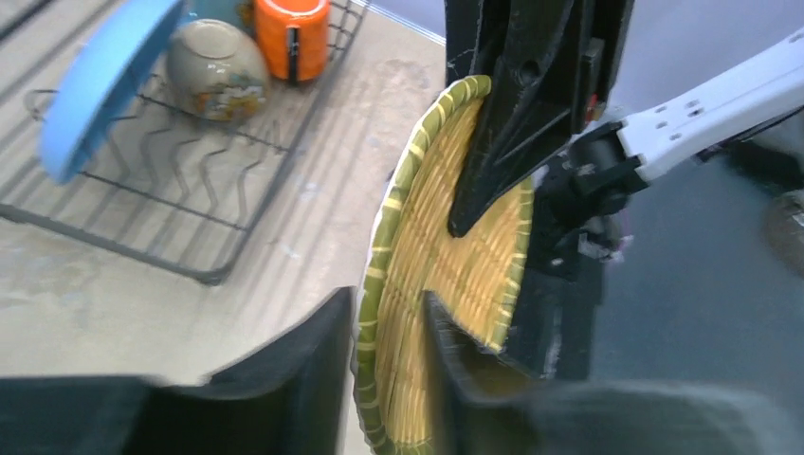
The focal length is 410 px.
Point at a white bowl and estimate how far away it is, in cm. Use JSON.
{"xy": [216, 68], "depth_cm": 42.3}
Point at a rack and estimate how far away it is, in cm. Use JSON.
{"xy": [172, 194], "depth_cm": 43.0}
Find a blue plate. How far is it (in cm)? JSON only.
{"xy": [104, 80], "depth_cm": 27.9}
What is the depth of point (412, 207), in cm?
15.2
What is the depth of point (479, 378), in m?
0.072
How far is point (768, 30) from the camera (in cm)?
56.7
